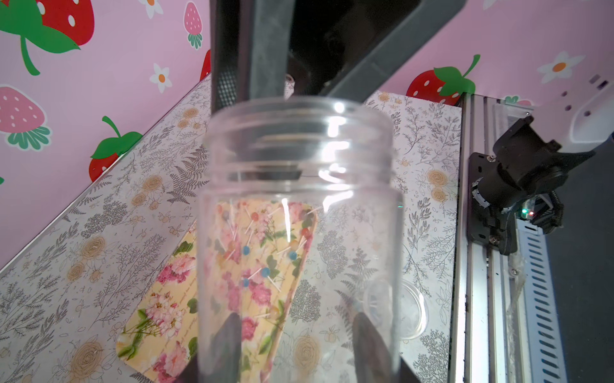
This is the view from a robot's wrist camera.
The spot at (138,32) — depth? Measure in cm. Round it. 48 centimetres.
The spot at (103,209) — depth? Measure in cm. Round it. 43 centimetres.
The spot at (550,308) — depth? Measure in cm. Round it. 32 centimetres.
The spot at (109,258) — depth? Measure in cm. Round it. 38 centimetres.
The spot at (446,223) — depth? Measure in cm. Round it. 39 centimetres.
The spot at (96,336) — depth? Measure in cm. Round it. 32 centimetres.
